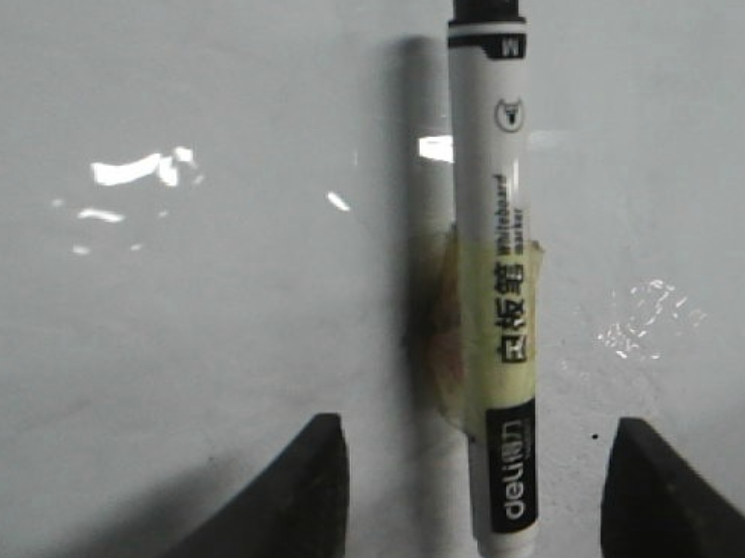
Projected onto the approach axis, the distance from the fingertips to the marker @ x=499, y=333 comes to 37 millimeters.
